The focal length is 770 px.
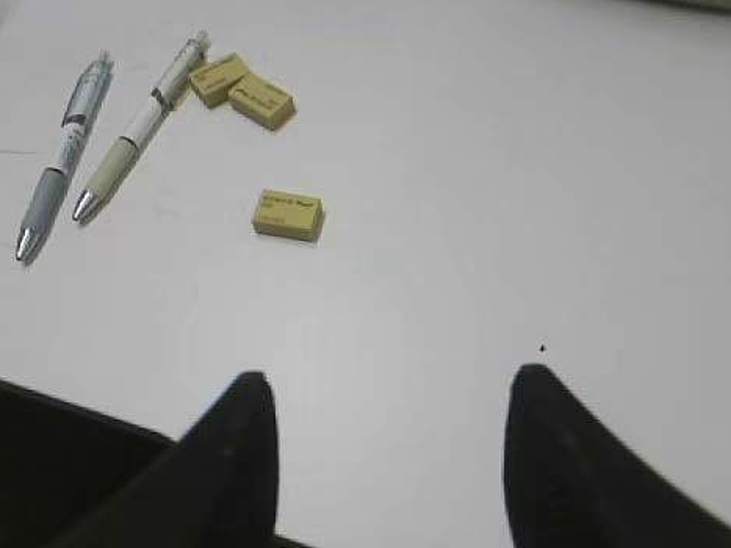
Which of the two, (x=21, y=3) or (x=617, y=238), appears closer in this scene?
(x=617, y=238)

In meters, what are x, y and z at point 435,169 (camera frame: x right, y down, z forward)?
(0.037, -0.054, 0.398)

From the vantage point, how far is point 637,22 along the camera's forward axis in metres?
0.446

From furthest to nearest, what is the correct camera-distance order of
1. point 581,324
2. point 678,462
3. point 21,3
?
point 21,3 > point 581,324 > point 678,462

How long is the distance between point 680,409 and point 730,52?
0.225 metres

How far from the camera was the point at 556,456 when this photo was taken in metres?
0.092

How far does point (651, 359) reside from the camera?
0.336m

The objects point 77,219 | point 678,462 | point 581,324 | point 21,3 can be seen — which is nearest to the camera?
point 678,462

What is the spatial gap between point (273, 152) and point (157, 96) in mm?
73

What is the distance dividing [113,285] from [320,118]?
0.139 m

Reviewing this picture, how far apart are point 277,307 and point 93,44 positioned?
213 millimetres

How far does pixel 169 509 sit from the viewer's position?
0.081m

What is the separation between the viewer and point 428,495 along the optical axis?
31.3 centimetres

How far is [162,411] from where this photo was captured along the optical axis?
1.117ft

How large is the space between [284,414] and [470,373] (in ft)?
0.274

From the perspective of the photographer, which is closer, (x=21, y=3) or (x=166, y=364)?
(x=166, y=364)

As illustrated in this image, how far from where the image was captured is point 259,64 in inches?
17.46

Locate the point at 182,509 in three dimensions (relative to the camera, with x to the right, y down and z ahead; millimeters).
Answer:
(-19, 24, 81)

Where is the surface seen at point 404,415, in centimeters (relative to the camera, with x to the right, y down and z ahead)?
(1.7, 6.1, 33.1)

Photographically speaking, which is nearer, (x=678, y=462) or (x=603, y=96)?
(x=678, y=462)

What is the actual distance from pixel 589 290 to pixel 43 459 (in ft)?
2.918

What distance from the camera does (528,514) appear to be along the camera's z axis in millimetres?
106

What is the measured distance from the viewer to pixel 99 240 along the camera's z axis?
15.28 inches
